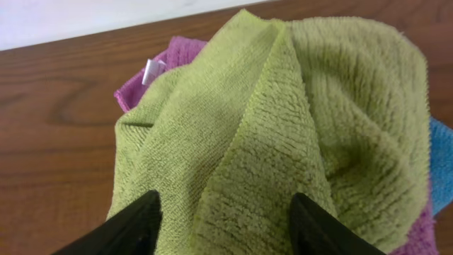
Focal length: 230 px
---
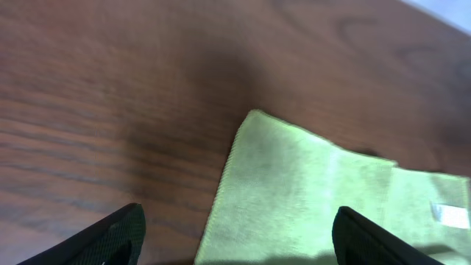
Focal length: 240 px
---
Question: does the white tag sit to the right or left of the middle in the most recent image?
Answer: right

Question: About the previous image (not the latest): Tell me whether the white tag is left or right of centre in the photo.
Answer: left

